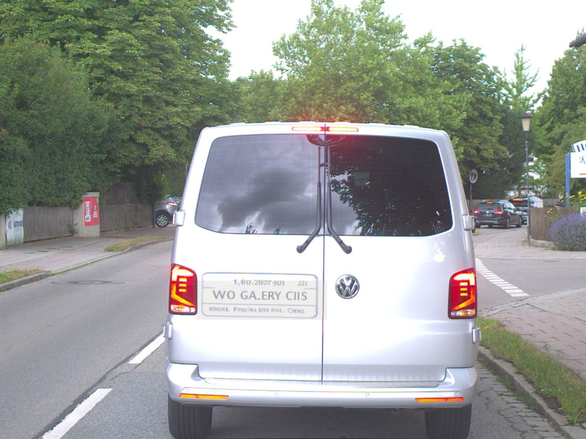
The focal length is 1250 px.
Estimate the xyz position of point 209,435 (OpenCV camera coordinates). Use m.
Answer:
(-0.46, 1.19, 6.98)

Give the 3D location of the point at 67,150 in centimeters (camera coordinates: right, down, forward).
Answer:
(-708, -215, 3937)

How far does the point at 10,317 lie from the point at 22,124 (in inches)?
701

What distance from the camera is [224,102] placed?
47.5 meters

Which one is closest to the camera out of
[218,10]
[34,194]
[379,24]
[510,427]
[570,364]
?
[510,427]

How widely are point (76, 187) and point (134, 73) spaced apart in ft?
20.3

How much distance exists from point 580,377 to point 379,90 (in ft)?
222

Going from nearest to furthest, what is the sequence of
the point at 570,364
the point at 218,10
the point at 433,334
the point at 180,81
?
the point at 433,334 < the point at 570,364 < the point at 180,81 < the point at 218,10

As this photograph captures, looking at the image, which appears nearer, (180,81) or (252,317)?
(252,317)

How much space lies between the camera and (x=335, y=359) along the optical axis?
6936 mm

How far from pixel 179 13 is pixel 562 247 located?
1920 centimetres

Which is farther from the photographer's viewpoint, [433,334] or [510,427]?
[510,427]

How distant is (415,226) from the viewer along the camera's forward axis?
6900 millimetres

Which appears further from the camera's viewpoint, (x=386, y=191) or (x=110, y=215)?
(x=110, y=215)

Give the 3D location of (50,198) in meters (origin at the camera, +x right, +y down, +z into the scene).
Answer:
(-7.26, -0.61, 37.71)

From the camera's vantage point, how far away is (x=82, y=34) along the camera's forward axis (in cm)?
4469

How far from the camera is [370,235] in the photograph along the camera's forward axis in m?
6.95

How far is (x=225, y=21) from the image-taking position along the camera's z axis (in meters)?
50.6

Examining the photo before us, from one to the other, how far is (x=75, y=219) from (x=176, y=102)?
7138 mm

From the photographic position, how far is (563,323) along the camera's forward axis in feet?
46.5

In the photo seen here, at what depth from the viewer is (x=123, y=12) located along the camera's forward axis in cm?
4560

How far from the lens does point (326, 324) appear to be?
6.98 meters

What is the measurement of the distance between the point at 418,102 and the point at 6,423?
69.9m
